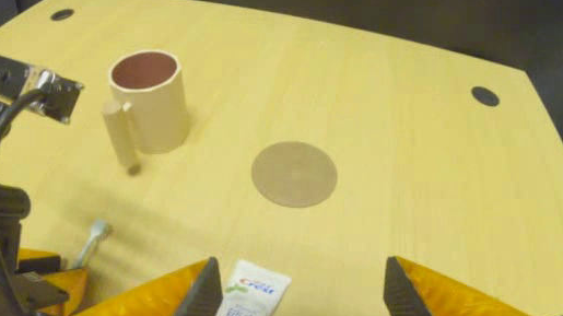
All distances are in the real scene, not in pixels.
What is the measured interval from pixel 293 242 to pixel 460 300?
0.692ft

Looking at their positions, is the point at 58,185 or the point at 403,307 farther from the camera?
the point at 58,185

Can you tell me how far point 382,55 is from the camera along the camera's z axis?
1.735 feet

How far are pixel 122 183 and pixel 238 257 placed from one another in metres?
0.150

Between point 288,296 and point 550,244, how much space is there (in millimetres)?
289

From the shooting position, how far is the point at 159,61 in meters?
0.353

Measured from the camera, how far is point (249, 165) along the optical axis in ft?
1.196

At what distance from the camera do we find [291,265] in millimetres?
291

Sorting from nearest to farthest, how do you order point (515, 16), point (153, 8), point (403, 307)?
point (403, 307)
point (515, 16)
point (153, 8)

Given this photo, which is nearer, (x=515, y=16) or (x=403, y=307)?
(x=403, y=307)

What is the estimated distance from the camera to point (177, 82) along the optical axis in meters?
0.323

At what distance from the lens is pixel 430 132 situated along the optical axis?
40.7 centimetres

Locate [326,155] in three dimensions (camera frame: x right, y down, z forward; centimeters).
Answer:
(4.8, -0.2, 37.6)

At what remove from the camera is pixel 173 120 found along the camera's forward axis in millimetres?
347

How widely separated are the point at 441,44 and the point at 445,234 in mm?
424

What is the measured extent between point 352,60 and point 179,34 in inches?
11.51

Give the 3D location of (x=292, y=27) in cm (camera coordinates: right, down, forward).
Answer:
(1.7, -25.8, 57.6)

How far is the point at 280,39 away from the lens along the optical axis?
547 millimetres

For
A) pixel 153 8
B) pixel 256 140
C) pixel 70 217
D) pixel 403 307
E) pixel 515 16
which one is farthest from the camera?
pixel 153 8

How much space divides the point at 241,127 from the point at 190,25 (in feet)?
0.982

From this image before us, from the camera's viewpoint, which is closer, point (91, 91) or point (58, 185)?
point (58, 185)

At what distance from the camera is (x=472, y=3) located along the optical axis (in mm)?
472

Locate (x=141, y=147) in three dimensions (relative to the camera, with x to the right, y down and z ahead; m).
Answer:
(-0.152, -0.010, 0.360)
